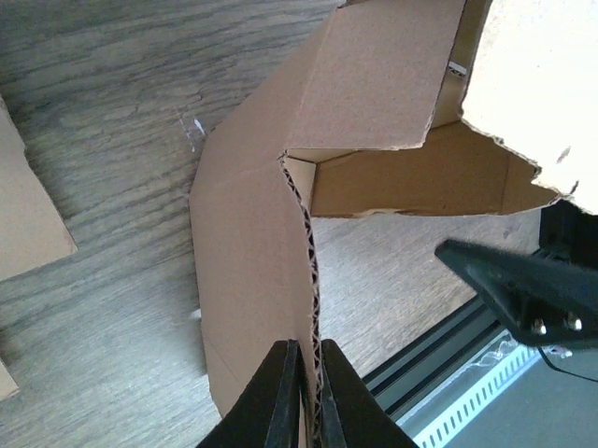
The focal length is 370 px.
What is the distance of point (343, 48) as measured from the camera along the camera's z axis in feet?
0.305

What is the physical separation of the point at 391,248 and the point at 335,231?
0.066 metres

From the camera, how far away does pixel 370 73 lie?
0.087 metres

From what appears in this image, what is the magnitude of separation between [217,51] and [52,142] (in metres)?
0.127

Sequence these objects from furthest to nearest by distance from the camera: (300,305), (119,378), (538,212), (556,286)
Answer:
(538,212), (119,378), (556,286), (300,305)

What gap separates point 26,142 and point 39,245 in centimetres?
6.7

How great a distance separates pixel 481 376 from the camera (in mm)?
421

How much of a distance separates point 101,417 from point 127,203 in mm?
148

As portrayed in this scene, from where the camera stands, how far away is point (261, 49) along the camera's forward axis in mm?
282

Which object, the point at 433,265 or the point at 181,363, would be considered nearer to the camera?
the point at 181,363

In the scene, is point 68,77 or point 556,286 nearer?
point 556,286

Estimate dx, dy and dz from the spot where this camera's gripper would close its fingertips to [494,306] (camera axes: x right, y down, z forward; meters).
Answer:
(0.099, 0.007, 0.093)

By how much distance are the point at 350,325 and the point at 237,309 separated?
0.676ft

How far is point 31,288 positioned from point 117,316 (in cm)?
5.3

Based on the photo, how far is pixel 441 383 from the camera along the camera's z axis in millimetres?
391

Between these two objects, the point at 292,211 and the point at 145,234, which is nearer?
the point at 292,211

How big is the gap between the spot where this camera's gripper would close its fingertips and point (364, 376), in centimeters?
28.1

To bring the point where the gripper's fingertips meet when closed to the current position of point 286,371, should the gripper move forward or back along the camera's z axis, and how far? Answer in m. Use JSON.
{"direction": "back", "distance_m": 0.021}

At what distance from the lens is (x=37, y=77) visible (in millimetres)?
221

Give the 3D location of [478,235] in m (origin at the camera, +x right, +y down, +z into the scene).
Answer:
(0.197, 0.009, 0.408)

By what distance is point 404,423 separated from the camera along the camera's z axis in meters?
0.372

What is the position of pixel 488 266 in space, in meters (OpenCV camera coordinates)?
(0.086, 0.018, 0.168)

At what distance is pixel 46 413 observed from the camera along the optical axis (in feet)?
0.765

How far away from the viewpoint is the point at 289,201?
0.095 meters

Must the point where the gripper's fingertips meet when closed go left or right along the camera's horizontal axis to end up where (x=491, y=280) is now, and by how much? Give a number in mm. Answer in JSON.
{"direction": "right", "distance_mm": 94}

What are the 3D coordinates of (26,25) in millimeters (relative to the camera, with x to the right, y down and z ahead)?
(-165, -121, 217)

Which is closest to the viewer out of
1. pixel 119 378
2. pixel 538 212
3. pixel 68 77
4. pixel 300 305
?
pixel 300 305
